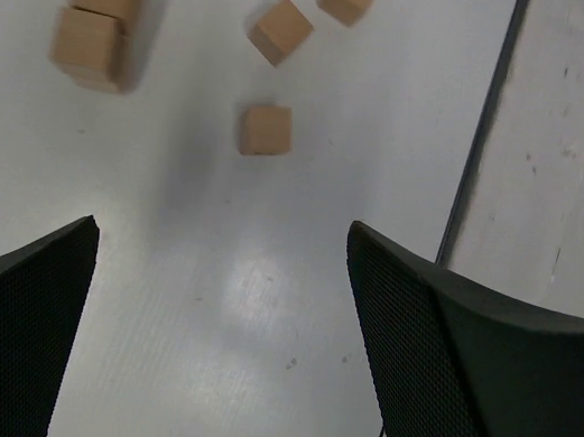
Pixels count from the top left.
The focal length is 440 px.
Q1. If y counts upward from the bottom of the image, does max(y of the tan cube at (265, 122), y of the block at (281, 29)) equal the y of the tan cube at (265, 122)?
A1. no

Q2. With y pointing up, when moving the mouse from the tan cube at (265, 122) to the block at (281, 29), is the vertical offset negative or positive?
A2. positive

